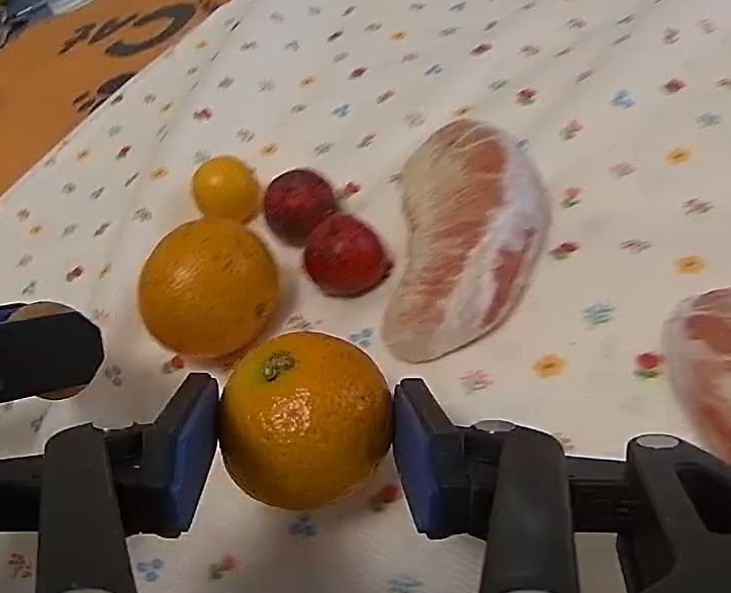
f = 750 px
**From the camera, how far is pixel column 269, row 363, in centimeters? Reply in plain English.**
About 13.4 centimetres.

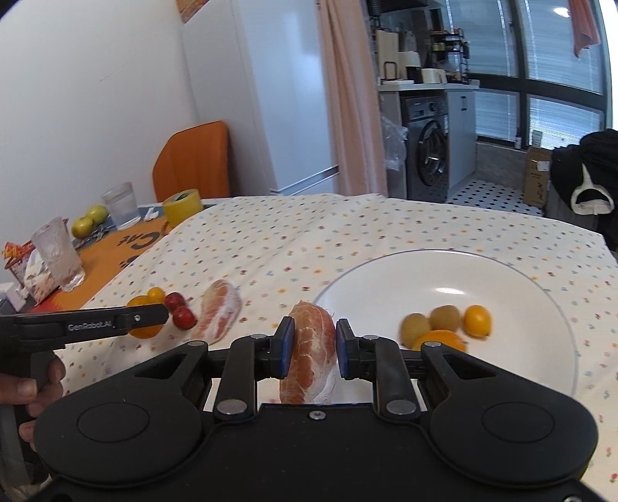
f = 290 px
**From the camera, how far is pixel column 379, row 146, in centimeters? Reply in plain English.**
About 120.1 centimetres.

